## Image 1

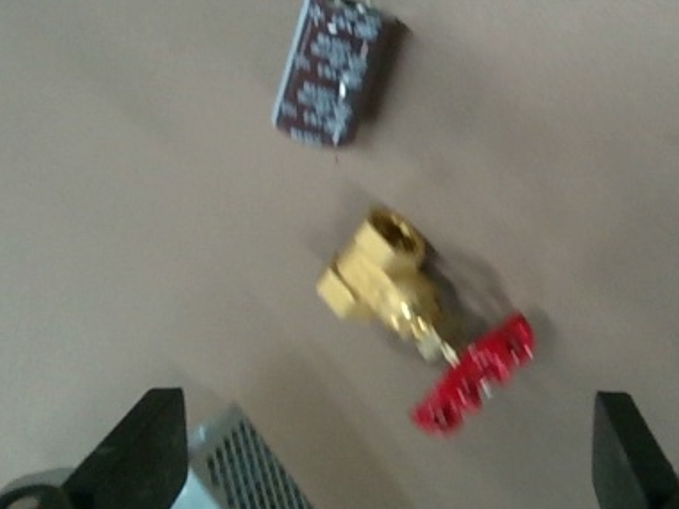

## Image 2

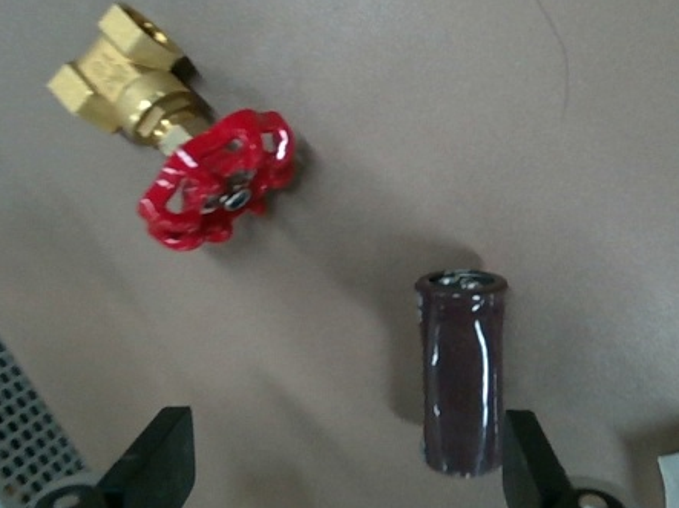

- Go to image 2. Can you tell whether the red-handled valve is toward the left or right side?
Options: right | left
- left
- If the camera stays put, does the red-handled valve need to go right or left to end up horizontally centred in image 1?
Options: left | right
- left
